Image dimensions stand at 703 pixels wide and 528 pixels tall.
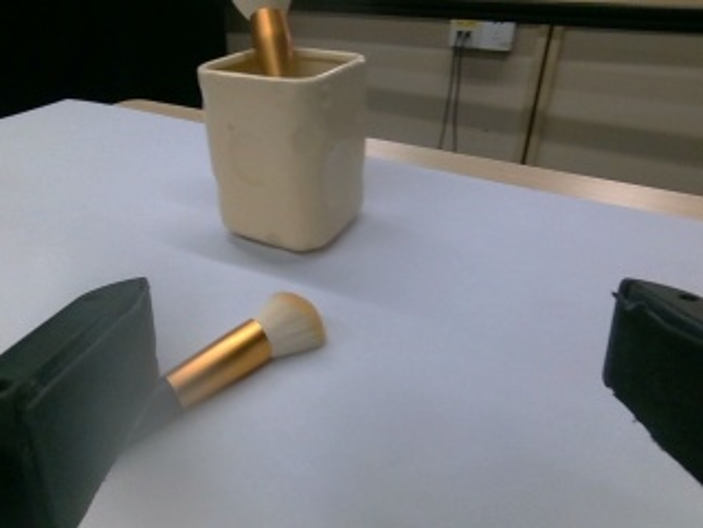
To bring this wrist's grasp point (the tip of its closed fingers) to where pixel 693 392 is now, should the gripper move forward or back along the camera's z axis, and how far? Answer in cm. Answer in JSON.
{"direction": "back", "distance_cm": 4.1}

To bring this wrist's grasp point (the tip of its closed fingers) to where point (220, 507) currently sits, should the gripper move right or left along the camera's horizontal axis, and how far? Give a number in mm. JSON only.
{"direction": "left", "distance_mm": 52}

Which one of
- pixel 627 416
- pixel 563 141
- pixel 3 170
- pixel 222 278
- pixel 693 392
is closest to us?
pixel 693 392

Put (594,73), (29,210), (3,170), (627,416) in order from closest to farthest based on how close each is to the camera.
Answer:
(627,416) < (29,210) < (3,170) < (594,73)

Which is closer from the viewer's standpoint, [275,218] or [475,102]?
[275,218]

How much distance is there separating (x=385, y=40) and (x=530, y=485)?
58.44 inches

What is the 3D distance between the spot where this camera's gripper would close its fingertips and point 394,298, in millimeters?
157

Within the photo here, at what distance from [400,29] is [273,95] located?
52.44 inches

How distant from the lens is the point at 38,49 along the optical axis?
1.131 metres

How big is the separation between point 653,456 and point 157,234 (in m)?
0.303

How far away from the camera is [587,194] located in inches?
16.84

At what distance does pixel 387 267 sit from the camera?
294 mm

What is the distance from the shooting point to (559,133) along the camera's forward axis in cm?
139.7

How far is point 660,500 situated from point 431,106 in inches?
57.09

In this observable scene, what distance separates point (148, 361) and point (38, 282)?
0.249 metres

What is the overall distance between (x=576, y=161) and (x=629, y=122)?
166 mm

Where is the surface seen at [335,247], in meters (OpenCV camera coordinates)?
(-0.011, -0.011, 0.313)

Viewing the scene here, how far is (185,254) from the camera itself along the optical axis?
306 mm

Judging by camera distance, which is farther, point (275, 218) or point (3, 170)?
point (3, 170)

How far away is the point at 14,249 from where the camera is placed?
30.8cm

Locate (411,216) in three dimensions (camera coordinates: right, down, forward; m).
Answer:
(0.044, -0.034, 0.348)

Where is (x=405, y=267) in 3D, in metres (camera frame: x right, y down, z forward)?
(0.033, 0.002, 0.295)

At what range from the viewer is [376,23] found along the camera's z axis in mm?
1436

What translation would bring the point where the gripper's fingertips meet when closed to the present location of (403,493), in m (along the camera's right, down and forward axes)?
(0.013, 0.077, 0.061)

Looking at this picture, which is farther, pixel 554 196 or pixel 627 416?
pixel 554 196

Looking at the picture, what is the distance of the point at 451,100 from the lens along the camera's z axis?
4.790 ft

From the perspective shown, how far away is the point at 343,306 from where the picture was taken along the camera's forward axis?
26.2cm
